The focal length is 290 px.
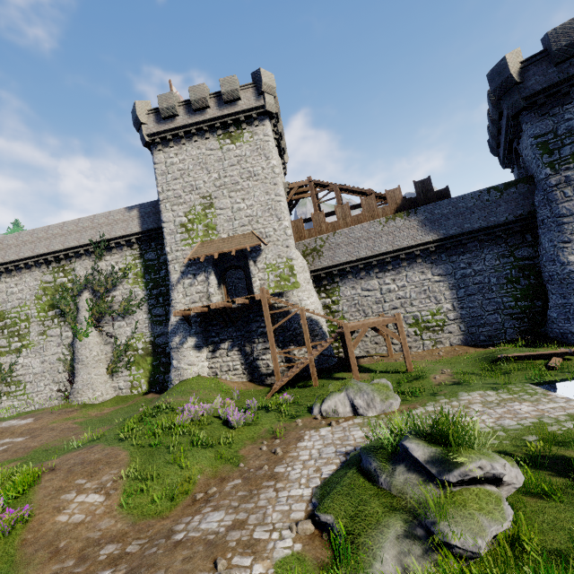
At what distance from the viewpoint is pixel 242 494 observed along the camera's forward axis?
24.9ft

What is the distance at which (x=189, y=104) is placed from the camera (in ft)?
74.5

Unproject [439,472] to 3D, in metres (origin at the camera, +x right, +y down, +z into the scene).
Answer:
(2.85, 3.47, 5.37)

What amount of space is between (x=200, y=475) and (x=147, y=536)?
2.54 metres

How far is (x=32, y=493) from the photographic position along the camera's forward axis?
809 centimetres

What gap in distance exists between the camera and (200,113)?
22.5 m

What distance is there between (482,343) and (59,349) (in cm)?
3382

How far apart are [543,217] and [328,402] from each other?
54.7 feet

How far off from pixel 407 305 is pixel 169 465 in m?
17.7

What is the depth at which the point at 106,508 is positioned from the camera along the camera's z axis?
7.45 metres

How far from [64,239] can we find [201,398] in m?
21.0

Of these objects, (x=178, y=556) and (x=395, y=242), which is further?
(x=395, y=242)

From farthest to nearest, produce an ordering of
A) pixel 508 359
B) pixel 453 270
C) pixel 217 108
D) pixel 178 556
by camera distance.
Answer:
1. pixel 217 108
2. pixel 453 270
3. pixel 508 359
4. pixel 178 556

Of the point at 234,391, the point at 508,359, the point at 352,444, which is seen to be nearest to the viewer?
the point at 352,444

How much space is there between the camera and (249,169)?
22.2 m

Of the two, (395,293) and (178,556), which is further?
(395,293)

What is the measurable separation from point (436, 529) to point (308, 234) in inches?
824

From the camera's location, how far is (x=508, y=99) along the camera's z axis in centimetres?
1720

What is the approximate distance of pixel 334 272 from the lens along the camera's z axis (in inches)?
886

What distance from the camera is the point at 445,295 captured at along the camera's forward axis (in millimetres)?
20047

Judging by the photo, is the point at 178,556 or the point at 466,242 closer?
the point at 178,556

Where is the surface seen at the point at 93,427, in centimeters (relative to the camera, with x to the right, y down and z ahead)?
(-1208, 877, 1794)

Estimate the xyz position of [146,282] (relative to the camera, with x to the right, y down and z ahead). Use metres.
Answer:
(-12.36, -0.36, 25.27)
